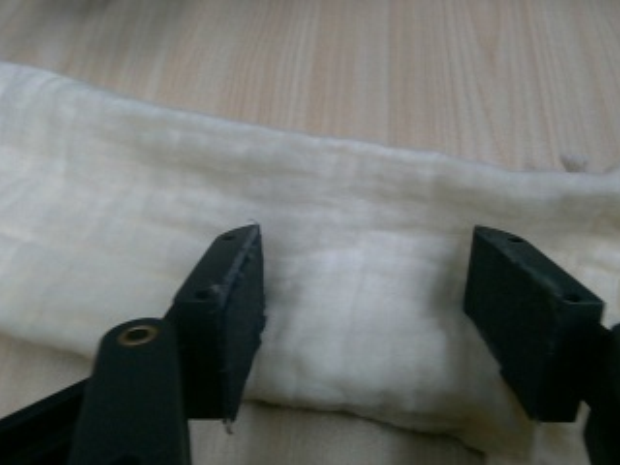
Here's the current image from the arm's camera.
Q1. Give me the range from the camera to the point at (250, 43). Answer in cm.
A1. ~16.0 centimetres

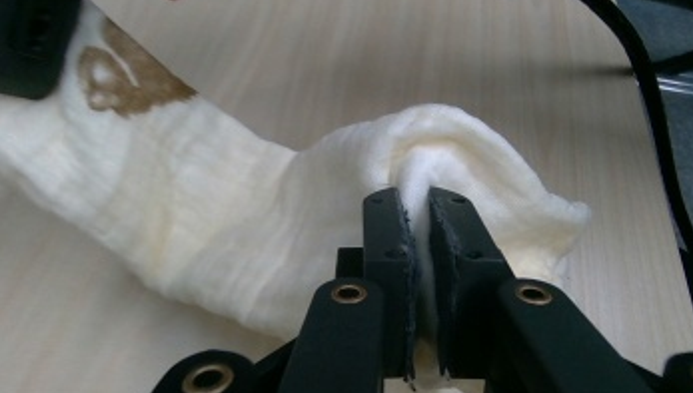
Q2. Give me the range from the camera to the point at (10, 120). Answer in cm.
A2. ~13.2 centimetres

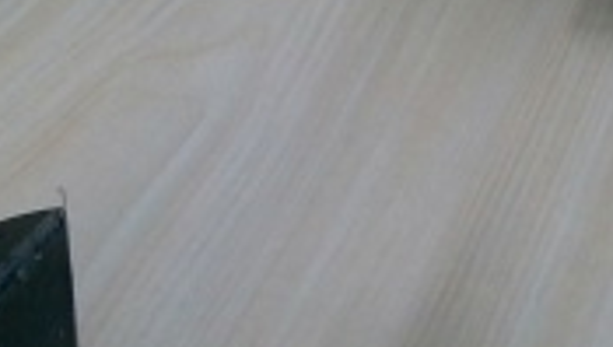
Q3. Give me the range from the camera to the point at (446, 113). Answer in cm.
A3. ~19.5 centimetres

